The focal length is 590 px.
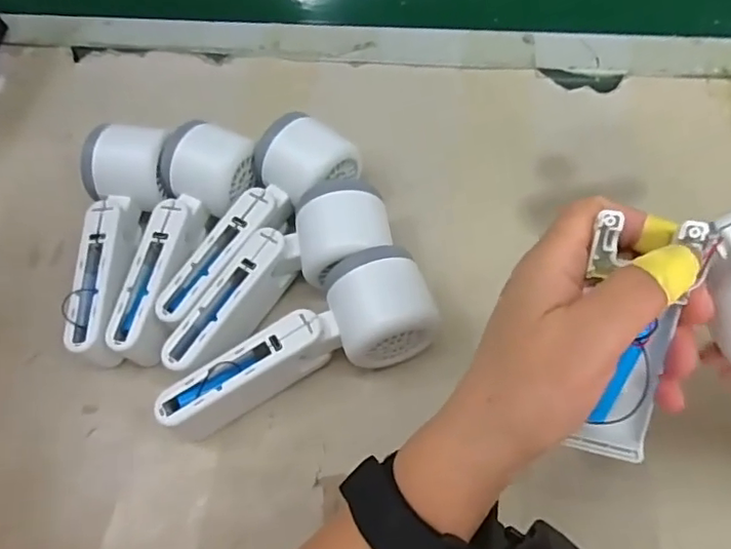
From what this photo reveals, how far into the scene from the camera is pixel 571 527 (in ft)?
1.077

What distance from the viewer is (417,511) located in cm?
23.6

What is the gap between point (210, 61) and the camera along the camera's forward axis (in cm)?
48.7

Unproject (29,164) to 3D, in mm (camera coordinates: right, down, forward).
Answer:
(-259, -85, 452)

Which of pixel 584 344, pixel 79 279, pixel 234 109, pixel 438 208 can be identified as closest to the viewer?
pixel 584 344

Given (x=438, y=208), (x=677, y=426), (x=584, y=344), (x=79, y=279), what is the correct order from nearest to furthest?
1. (x=584, y=344)
2. (x=677, y=426)
3. (x=79, y=279)
4. (x=438, y=208)

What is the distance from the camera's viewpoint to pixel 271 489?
34.0 centimetres

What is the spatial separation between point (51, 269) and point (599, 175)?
0.389 metres

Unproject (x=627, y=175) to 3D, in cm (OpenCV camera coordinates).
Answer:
(18.0, -6.8, 41.2)

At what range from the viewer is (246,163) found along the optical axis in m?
0.399

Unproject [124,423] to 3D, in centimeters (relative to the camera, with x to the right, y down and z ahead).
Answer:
(-15.0, 9.3, 36.8)

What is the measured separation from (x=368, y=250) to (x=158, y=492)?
188mm

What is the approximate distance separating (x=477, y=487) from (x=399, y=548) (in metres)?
0.039

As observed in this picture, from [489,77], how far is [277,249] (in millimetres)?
216

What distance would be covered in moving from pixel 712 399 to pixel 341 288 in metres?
0.218

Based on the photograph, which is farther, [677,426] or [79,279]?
[79,279]

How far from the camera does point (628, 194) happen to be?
40.5 centimetres

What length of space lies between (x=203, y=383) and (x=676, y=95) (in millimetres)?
383

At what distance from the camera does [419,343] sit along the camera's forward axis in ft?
1.147

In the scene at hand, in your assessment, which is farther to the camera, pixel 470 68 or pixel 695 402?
pixel 470 68

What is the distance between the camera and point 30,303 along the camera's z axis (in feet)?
1.323

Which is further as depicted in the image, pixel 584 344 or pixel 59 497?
pixel 59 497

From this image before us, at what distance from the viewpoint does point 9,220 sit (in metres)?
0.431
